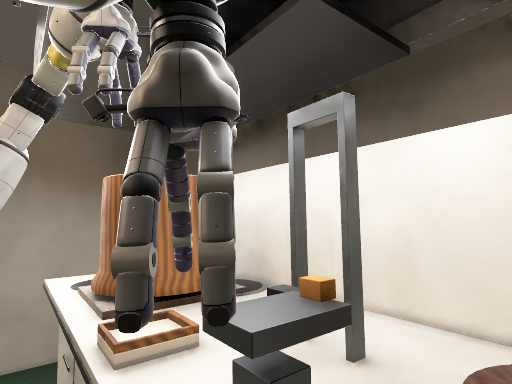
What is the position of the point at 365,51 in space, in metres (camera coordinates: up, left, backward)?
(0.470, -0.367, -1.056)

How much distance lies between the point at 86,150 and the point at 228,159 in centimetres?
337.3

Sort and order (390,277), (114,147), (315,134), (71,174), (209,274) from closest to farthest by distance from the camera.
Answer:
(209,274) < (390,277) < (315,134) < (71,174) < (114,147)

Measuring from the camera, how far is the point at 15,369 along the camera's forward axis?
8.855 feet

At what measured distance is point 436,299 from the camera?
0.984 metres

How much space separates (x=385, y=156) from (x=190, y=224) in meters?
0.912

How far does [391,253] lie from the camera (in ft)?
3.632

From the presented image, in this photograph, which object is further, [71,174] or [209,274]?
[71,174]

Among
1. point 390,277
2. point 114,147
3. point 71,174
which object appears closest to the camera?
point 390,277

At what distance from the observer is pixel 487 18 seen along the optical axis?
3.072ft

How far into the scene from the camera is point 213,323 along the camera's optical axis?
0.701 ft

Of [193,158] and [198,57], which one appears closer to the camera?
[198,57]

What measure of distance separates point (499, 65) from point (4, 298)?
3676mm

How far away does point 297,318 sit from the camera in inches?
17.25

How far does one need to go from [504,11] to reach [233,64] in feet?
2.717

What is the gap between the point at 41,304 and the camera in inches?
111.93

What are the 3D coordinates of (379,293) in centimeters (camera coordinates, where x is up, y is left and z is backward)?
(-36.6, -44.5, -113.7)

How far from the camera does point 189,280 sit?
1.277 m

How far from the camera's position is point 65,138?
3057mm

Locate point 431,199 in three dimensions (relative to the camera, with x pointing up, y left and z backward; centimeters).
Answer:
(-2.4, -56.1, -100.8)

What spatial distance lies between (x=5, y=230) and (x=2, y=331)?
2.786 feet

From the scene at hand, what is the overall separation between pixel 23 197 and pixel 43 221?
0.267 meters
